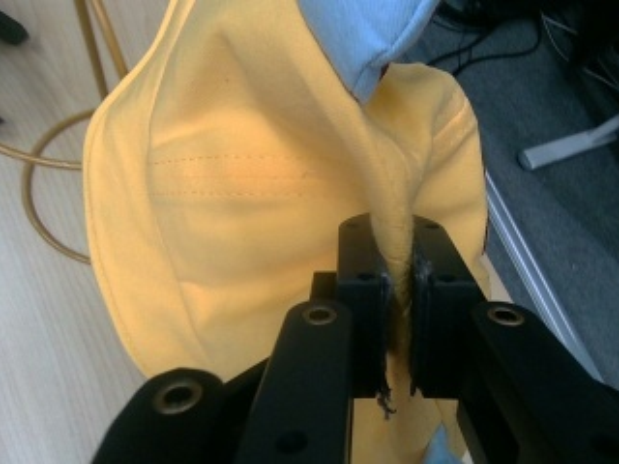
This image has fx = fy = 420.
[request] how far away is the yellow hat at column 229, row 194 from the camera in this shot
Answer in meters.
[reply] 0.149
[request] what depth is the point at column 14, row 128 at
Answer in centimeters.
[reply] 39.0
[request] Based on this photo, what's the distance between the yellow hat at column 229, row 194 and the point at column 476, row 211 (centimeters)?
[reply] 8.6
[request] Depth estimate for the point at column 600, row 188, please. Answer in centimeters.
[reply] 139.2
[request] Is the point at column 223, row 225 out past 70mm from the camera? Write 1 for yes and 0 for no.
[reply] 1
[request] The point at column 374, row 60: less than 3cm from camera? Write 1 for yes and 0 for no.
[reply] 0
